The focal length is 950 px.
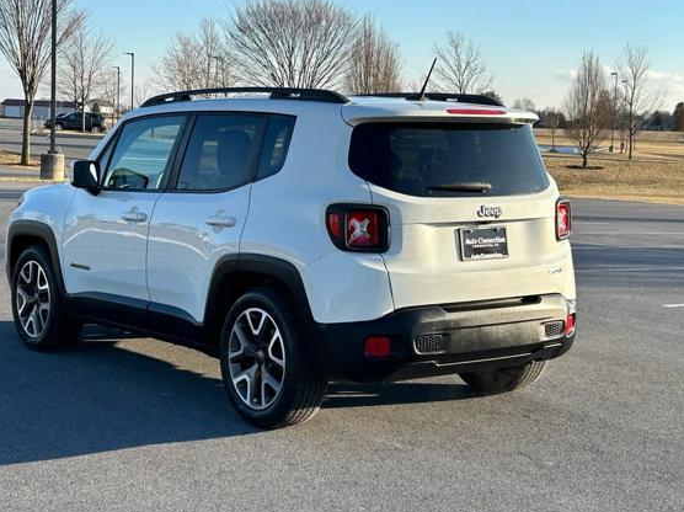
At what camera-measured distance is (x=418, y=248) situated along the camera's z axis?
486 centimetres

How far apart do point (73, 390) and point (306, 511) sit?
8.08 ft

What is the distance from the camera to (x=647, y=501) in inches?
171

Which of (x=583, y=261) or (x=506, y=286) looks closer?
(x=506, y=286)

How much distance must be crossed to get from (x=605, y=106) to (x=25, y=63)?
33.6 meters

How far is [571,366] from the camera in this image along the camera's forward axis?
706 centimetres

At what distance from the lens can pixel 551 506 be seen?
4239 millimetres

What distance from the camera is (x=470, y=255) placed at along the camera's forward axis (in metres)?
5.07

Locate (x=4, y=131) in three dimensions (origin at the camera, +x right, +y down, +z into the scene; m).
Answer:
(-25.55, -9.45, 71.78)

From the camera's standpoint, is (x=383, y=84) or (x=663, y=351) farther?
(x=383, y=84)

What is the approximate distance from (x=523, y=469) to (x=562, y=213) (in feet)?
5.37

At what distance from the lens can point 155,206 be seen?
597 cm

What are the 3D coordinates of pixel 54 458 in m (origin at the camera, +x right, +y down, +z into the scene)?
(-1.43, 1.01, 4.74)

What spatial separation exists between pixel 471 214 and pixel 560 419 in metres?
1.44

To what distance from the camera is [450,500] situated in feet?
14.0

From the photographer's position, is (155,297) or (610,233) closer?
(155,297)

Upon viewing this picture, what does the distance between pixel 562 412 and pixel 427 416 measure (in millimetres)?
846

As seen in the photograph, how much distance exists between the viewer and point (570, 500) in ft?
14.2

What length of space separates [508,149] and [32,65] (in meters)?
31.2

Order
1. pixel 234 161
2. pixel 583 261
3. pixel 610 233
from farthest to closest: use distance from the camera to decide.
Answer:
pixel 610 233, pixel 583 261, pixel 234 161

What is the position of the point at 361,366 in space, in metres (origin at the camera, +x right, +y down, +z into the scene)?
(0.10, 0.55, 4.81)

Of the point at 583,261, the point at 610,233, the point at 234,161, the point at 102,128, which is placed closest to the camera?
the point at 234,161

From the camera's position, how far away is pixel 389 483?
4474mm
